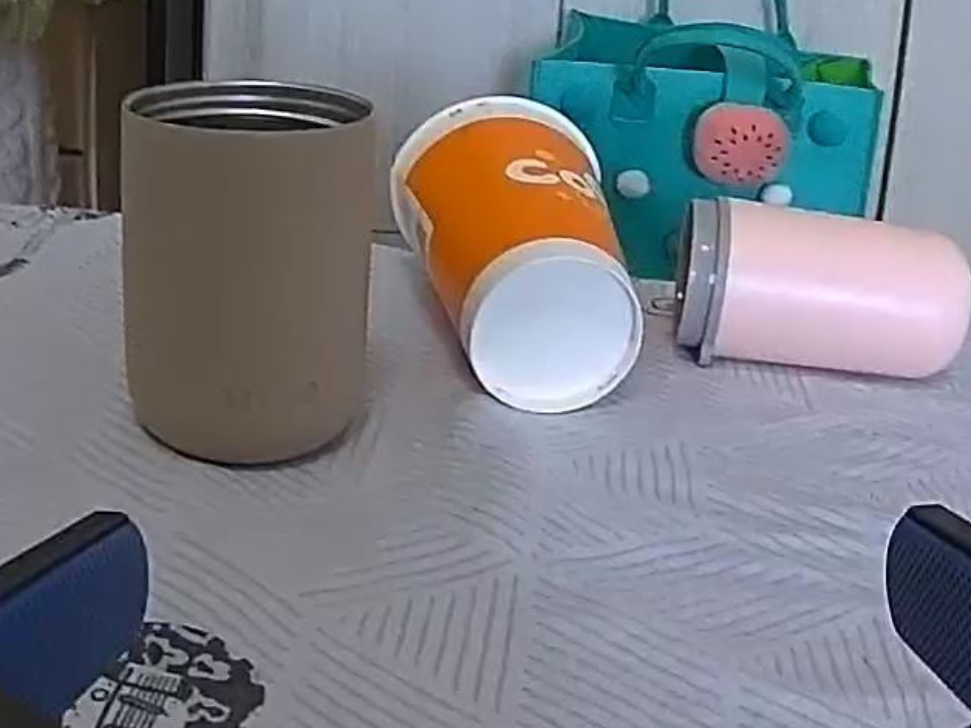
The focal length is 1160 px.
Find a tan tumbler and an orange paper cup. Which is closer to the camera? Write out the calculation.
Tan tumbler: pixel (246, 183), depth ≈ 30.2 cm
Orange paper cup: pixel (495, 190), depth ≈ 41.4 cm
Comparison: 30.2 < 41.4
Closer: tan tumbler
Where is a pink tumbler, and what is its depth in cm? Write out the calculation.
Position in the image: (804, 288)
Edge pixels: (820, 366), (831, 213)
Apparent span = sqrt((831 - 820)^2 + (366 - 213)^2) = 153 px
Actual span ≈ 5.9 cm
Depth = focal length * actual span / apparent span = 1160 * 5.9 / 153 = 44.7 cm
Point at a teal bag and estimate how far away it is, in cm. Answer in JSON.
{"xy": [693, 113], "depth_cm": 93.3}
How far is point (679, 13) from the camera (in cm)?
110.2
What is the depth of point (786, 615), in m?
0.282
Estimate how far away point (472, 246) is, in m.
0.397
